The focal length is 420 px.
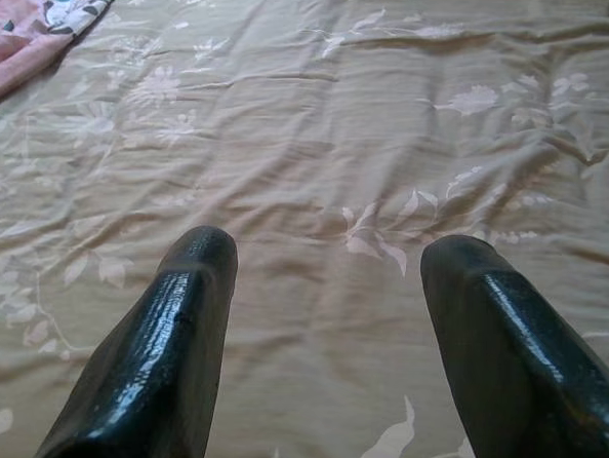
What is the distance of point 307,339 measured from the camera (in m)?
0.357

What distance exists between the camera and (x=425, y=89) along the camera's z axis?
54.5 centimetres

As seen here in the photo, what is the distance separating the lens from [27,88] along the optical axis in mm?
603

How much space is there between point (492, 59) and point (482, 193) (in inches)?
10.06

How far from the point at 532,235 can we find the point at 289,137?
11.46 inches

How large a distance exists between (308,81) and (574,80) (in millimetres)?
351

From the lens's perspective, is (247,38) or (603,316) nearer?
(603,316)

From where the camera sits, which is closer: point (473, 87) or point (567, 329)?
point (567, 329)

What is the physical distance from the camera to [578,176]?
43.9 cm

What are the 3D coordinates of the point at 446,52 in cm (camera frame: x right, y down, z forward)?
(20.4, -25.3, 58.6)

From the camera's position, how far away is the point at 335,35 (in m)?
0.631

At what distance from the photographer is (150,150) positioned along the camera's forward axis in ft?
1.675

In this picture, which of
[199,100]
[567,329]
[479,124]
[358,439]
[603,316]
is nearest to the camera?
[567,329]

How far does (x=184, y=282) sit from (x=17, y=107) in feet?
2.174

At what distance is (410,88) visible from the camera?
548 millimetres

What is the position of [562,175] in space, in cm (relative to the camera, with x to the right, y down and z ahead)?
(27.9, -5.8, 44.1)

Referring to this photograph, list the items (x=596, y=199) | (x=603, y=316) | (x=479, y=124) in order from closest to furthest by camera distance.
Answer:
(x=603, y=316) → (x=596, y=199) → (x=479, y=124)

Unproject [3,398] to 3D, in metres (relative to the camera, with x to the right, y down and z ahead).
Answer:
(-0.256, 0.144, 0.344)

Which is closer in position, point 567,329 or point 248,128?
point 567,329

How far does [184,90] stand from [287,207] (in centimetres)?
26.9

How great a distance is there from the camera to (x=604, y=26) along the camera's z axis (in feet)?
1.898

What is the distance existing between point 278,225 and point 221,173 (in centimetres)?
10.6

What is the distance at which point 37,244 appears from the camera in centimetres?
43.5
